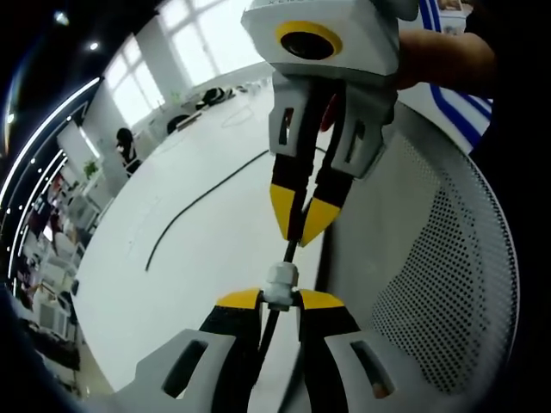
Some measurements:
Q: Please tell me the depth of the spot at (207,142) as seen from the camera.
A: 0.742 m
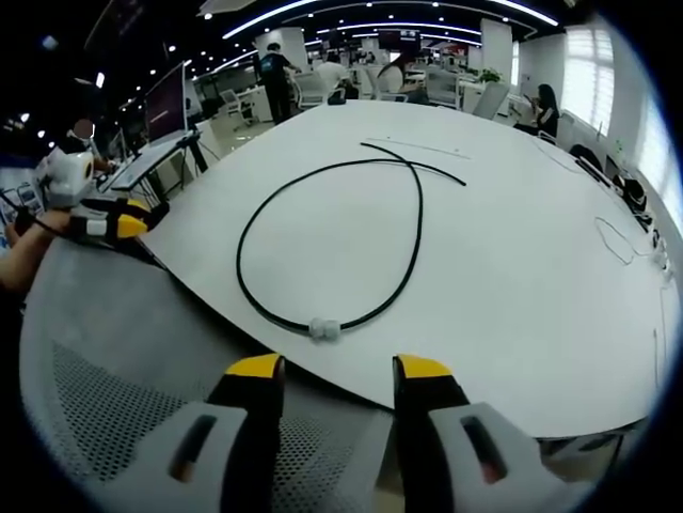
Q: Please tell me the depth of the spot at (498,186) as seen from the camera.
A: 0.380 m
